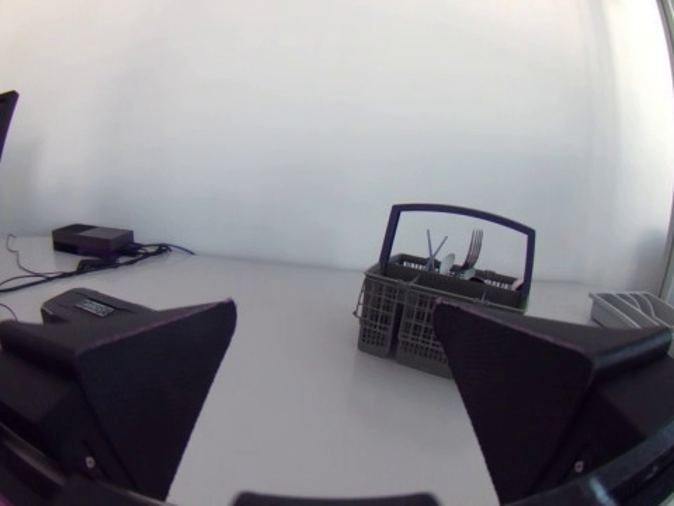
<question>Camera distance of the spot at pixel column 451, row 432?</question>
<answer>approx. 28.9 centimetres</answer>
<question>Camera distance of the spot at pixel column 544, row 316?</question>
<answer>approx. 58.4 centimetres</answer>
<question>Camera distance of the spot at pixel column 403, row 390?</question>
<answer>approx. 36.4 centimetres</answer>
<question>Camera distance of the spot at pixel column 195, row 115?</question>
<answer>approx. 71.9 centimetres</answer>
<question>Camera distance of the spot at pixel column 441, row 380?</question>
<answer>approx. 38.4 centimetres</answer>
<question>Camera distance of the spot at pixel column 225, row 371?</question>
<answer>approx. 36.0 centimetres</answer>
